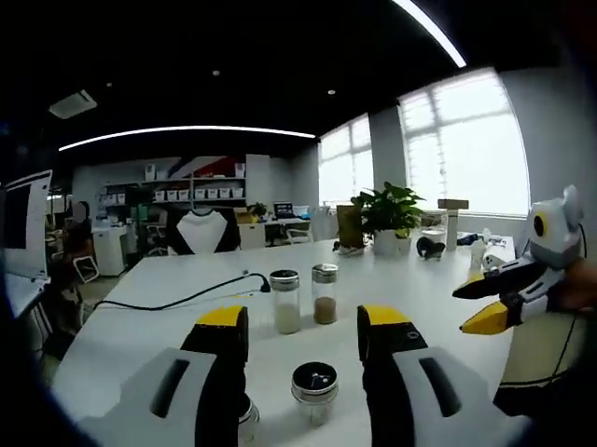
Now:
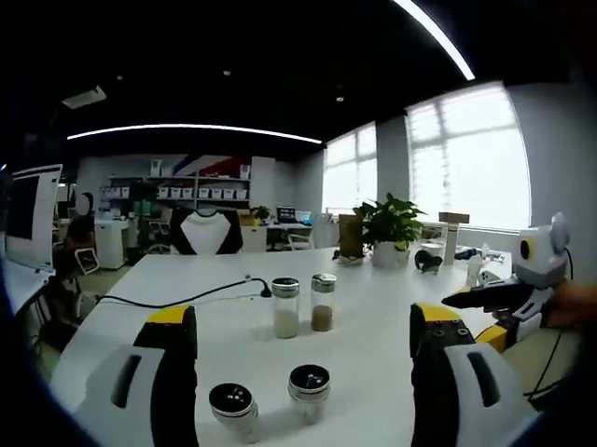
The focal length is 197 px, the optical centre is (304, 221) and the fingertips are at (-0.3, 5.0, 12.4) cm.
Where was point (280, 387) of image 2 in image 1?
[282, 388]
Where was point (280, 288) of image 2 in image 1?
[279, 281]
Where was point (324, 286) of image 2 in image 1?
[325, 276]
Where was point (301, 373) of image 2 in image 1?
[305, 372]
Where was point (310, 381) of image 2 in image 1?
[315, 380]
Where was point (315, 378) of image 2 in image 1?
[321, 377]
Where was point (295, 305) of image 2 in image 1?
[295, 299]
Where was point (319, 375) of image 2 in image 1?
[325, 374]
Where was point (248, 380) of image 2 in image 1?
[250, 381]
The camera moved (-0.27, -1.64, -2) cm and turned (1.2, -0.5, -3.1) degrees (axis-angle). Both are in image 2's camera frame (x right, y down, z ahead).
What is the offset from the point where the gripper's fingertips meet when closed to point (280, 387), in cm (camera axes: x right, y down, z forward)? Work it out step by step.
In image 1: (282, 388)
Lens distortion: too large to triangulate
Estimated depth ≈ 21.3 cm
Right of the camera ≈ -3.6 cm
Down from the camera ≈ 24.8 cm
From the fingertips = (right, down, depth) - fingertips = (-3.6, 24.8, 21.3) - (-0.3, 5.0, 12.4) = (-3.3, 19.8, 8.9) cm
Is that point where the fingertips would close? no
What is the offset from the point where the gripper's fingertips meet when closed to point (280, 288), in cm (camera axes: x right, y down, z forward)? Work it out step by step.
In image 1: (279, 281)
Lens distortion: small
Corrected for the turn = (279, 281) rotated by (-1.2, 0.5, 3.1) degrees = (277, 284)
Disparity in y = 284 - 288 = -4 px, too small to triangulate
Estimated depth ≈ 34.7 cm
Right of the camera ≈ -4.5 cm
Down from the camera ≈ 12.3 cm
From the fingertips = (right, down, depth) - fingertips = (-4.5, 12.3, 34.7) - (-0.3, 5.0, 12.4) = (-4.2, 7.3, 22.3) cm
Is that point where the fingertips would close? no
